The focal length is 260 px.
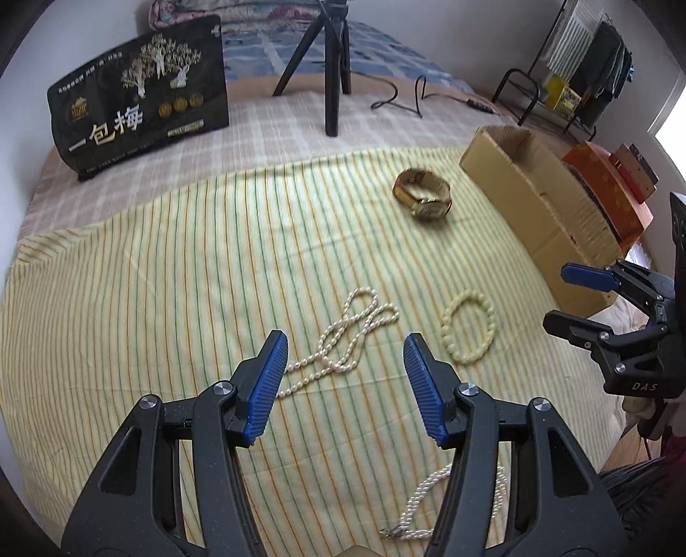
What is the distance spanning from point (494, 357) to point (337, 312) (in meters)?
0.137

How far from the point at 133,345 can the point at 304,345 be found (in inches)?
5.09

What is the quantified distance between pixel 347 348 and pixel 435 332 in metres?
0.070

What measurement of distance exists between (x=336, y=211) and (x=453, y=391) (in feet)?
0.592

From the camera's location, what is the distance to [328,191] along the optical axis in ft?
0.774

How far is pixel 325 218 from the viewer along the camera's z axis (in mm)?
220

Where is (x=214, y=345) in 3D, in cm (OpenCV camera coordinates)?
(-8.7, 5.0, 15.7)

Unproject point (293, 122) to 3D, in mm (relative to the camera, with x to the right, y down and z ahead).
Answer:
(-63, -186, 290)

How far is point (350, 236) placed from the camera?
215 millimetres

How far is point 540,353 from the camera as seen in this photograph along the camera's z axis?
0.639 feet

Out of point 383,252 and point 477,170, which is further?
point 477,170

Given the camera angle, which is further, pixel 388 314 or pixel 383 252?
pixel 383 252

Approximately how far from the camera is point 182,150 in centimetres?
24.0

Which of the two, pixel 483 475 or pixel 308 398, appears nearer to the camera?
pixel 483 475

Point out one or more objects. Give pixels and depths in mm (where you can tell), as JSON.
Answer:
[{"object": "checked sheet", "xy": [240, 142], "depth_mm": 257}, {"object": "cable", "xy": [419, 95]}, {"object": "looped pearl necklace", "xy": [347, 334]}, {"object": "cream beaded bracelet", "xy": [469, 327]}, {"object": "brown strap", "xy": [424, 199]}, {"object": "black tripod", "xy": [332, 69], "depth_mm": 246}]

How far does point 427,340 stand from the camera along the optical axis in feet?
0.607

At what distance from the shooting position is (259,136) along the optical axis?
265 millimetres

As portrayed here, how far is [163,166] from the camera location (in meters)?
0.224
